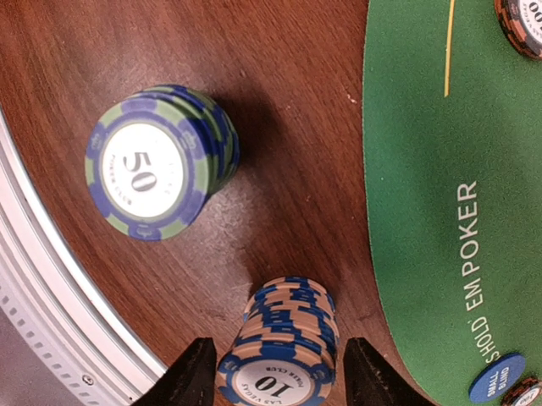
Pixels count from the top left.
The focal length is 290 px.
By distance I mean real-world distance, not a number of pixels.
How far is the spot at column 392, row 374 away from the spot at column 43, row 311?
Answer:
Somewhere around 21.0 centimeters.
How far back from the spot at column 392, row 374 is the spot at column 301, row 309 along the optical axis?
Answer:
Looks like 3.4 centimeters.
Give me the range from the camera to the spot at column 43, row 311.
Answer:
That's 14.3 centimeters.
